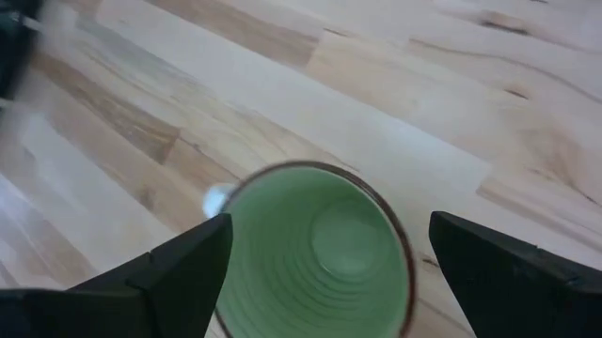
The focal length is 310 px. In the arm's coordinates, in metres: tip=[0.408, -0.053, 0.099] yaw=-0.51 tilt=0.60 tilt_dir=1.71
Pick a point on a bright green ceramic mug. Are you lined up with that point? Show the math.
Bright green ceramic mug: at (321, 282)
Where the gripper would land if it went straight down: (377, 212)
Gap right in the picture ≈ -0.033 m
Gap up in the picture ≈ -0.045 m
Picture right, in the arm's axes = (cos(yaw), sin(yaw)) = (cos(-0.51), sin(-0.51)) = (0.873, -0.488)
Picture up, in the arm's axes = (-sin(yaw), cos(yaw)) = (0.488, 0.873)
Move = gap right * picture right + gap up * picture up = -0.033 * (0.873, -0.488) + (-0.045) * (0.488, 0.873) = (-0.051, -0.023) m
Target = tip + move = (0.408, -0.053) + (-0.051, -0.023) = (0.357, -0.076) m
Distance to move = sqrt((-0.051)^2 + (-0.023)^2) = 0.056 m
Lined up (within 0.02 m)? 0.056 >= 0.02, so no
